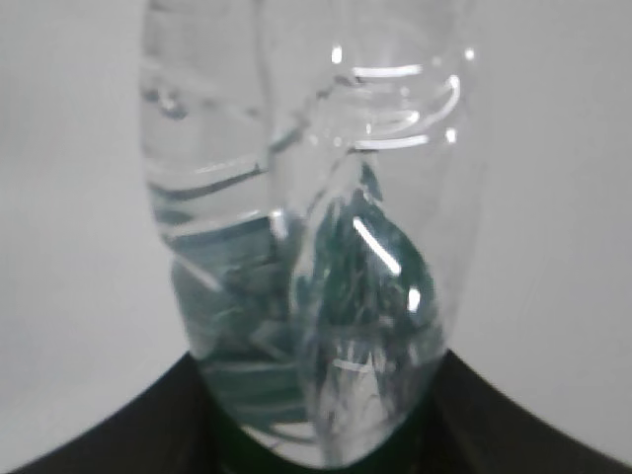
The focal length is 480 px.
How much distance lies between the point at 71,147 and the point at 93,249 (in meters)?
0.06

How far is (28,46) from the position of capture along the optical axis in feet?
0.85

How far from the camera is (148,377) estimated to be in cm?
34.4

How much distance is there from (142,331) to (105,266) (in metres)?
0.06

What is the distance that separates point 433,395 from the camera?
79 millimetres

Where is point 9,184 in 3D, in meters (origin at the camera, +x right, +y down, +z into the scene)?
(-0.155, -0.017, 0.244)

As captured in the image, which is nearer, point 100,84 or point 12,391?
point 12,391

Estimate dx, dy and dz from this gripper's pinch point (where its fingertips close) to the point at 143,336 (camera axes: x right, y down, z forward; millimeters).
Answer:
(-121, 56, 219)

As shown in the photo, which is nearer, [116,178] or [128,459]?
[128,459]

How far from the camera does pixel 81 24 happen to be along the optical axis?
0.973ft

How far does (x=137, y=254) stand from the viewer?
336 mm

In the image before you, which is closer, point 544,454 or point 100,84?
point 544,454

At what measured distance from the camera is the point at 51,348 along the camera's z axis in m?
0.27

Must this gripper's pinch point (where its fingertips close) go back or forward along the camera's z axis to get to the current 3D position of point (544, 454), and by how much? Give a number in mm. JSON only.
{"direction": "back", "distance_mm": 60}

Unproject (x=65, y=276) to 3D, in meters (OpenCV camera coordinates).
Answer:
(-0.143, 0.033, 0.277)

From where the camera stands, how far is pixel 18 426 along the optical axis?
0.24 m

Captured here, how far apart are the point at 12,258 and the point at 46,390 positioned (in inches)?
2.92

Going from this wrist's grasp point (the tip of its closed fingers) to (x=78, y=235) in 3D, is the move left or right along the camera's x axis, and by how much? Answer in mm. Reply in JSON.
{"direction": "left", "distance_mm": 140}

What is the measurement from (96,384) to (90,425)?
2.3cm

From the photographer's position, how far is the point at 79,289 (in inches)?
11.27

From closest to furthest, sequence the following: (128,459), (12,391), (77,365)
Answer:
1. (128,459)
2. (12,391)
3. (77,365)

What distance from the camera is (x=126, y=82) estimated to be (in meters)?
0.34

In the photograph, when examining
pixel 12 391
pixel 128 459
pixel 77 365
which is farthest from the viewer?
pixel 77 365

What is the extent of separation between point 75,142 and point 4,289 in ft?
0.31

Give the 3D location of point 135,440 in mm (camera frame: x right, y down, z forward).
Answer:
(-24, 30, 66)

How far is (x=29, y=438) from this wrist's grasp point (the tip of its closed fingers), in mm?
213

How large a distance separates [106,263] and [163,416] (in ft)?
0.86
